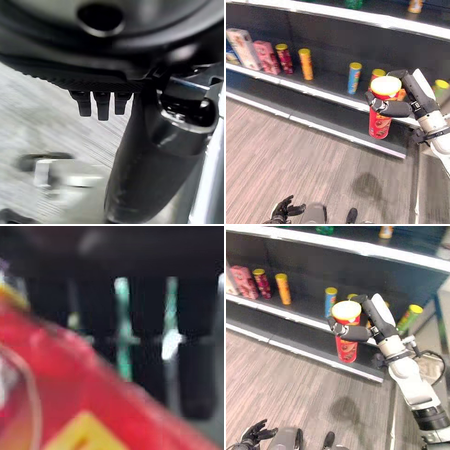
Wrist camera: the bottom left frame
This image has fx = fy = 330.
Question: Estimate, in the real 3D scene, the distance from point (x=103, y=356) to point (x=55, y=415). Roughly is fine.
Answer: Approximately 4 cm

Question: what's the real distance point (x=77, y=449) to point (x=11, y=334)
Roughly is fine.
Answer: Approximately 3 cm

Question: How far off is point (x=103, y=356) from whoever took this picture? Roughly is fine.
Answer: Approximately 12 cm

